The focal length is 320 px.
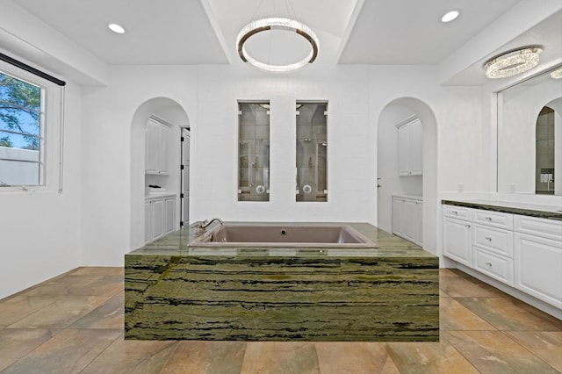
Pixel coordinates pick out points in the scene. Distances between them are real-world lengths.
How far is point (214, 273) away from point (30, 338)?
132 cm

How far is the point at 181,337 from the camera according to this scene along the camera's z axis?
81.4 inches

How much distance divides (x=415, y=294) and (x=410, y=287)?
56mm

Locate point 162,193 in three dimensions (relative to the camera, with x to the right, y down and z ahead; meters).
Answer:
(-2.01, 0.11, 5.39)

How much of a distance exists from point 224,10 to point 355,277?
309cm

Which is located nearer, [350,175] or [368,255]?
[368,255]

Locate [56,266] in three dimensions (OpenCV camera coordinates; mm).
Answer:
(-2464, 873, 3502)

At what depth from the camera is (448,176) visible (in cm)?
388

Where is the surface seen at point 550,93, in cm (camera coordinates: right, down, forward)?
(254, -88, 301)

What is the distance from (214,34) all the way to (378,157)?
3.65 meters

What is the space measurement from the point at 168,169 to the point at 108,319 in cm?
364

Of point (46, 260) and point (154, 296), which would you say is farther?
point (46, 260)

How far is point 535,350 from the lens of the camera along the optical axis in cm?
198

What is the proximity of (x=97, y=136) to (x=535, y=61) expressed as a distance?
15.3 feet

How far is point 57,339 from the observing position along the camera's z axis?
212 cm

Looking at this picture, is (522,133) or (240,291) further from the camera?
(522,133)

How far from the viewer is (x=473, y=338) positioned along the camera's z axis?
2.13 m

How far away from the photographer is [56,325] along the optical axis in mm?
2322

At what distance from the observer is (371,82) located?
3.91 metres

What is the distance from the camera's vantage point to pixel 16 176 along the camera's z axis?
3080mm

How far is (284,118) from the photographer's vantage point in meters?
3.93
